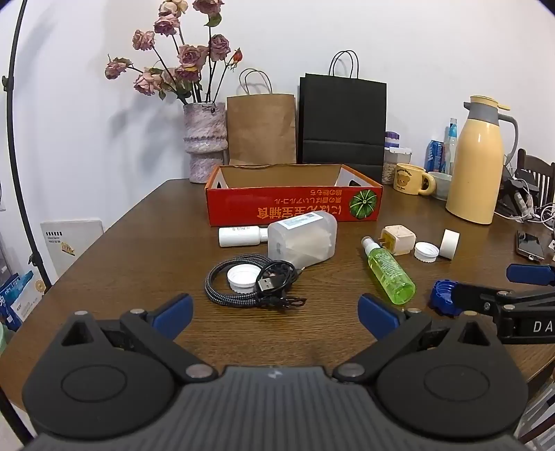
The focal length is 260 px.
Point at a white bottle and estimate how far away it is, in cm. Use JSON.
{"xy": [303, 240], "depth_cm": 31.6}
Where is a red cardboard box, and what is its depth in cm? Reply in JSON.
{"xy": [241, 194], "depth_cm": 43.3}
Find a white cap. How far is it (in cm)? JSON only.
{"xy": [426, 252], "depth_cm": 34.5}
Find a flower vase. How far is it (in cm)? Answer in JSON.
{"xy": [205, 138], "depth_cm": 67.3}
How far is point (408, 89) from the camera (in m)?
0.735
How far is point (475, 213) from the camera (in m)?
0.488
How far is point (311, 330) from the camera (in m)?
0.238
